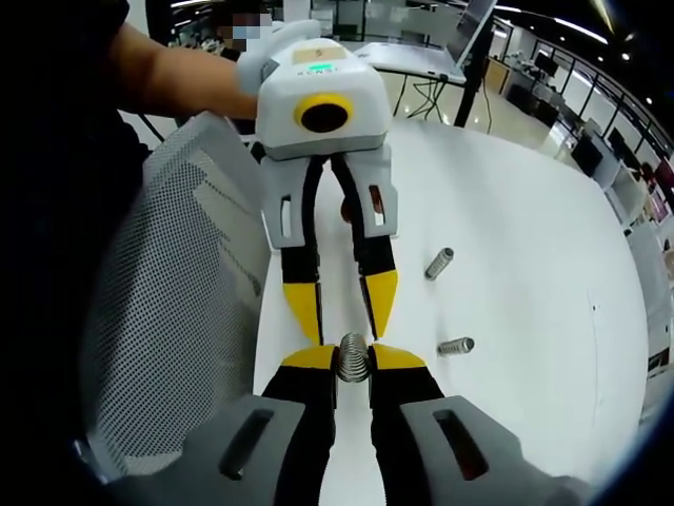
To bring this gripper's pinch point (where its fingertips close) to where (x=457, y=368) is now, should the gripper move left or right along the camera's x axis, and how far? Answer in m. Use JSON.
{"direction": "right", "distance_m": 0.118}

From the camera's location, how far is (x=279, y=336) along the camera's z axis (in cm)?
21.9

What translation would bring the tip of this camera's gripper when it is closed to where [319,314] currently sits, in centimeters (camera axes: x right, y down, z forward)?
(-2.1, -2.0, 1.3)

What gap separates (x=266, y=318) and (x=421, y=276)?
7.29 inches

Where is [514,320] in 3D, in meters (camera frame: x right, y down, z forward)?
(0.220, 0.093, 0.220)

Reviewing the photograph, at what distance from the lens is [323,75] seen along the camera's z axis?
2.80 inches

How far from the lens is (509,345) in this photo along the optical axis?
20.5 centimetres

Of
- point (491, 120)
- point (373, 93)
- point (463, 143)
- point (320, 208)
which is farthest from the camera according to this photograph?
point (491, 120)

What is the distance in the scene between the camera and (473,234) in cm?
28.7

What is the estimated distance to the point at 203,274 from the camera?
197mm

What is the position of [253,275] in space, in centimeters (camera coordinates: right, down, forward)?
(-11.7, 3.3, 26.6)

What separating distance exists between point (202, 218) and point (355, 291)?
0.608 ft

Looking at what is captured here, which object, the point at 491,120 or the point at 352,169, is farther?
the point at 491,120

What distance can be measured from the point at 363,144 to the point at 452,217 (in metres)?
0.233

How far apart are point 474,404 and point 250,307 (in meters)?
0.292

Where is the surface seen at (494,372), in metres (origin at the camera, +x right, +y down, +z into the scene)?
(0.174, 0.144, 0.190)

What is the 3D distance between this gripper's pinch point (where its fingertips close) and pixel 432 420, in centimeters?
8.4

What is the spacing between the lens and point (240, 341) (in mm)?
228

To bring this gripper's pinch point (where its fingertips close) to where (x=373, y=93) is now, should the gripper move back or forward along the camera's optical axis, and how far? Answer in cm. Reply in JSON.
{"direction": "back", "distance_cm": 4.6}

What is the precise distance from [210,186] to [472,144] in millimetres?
513

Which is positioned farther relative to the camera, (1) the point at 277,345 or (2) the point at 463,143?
(2) the point at 463,143

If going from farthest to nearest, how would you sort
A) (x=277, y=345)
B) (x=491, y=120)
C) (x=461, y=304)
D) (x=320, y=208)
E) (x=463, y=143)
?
(x=491, y=120) > (x=463, y=143) > (x=320, y=208) > (x=461, y=304) > (x=277, y=345)

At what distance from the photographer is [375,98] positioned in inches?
3.23

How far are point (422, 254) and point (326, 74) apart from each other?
238 mm

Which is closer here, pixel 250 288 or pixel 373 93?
pixel 373 93

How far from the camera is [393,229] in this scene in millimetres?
136

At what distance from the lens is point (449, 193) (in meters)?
0.327
